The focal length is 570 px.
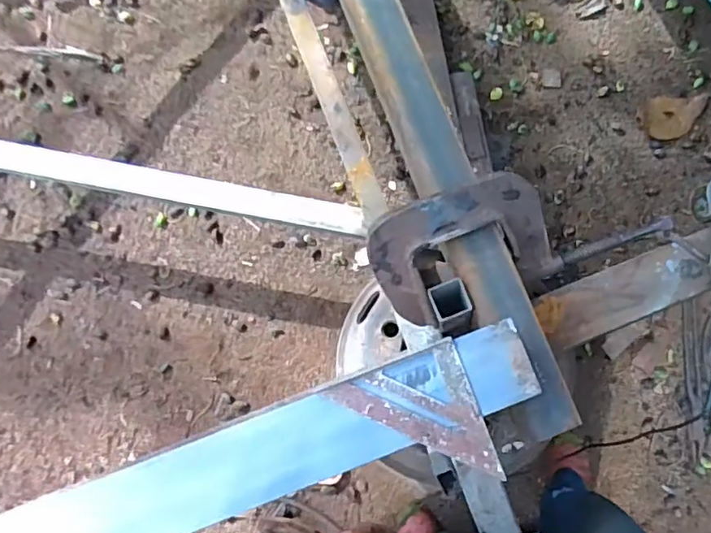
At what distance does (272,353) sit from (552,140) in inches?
35.92

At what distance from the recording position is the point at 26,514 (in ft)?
2.631

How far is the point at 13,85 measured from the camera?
1.788 metres

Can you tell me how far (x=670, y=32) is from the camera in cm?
150.7

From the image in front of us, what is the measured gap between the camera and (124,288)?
61.74 inches

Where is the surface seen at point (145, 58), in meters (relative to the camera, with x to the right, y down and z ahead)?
(-0.563, -0.574, 1.739)

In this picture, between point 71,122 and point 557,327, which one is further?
point 71,122

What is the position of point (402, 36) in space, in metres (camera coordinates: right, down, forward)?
(0.078, -0.356, 0.901)

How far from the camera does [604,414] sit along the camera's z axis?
1276 millimetres

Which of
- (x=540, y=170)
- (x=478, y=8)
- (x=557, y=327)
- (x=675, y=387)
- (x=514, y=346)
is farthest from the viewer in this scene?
(x=478, y=8)

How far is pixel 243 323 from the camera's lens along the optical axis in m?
1.496

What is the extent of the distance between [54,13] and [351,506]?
158.8cm

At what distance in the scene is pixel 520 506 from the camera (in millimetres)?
1242

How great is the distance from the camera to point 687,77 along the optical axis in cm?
145.8

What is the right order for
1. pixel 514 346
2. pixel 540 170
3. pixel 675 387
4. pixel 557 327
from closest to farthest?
pixel 514 346 → pixel 557 327 → pixel 675 387 → pixel 540 170

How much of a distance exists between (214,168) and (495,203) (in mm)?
1017

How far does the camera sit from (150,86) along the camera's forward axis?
1711mm

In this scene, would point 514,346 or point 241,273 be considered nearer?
point 514,346

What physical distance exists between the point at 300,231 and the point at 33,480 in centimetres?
85.8

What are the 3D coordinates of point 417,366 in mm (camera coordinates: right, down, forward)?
(78, 122, 695)

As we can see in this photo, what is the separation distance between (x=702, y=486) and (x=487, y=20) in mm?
1339

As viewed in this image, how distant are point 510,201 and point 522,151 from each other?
2.483 feet

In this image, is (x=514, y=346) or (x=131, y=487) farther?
(x=131, y=487)
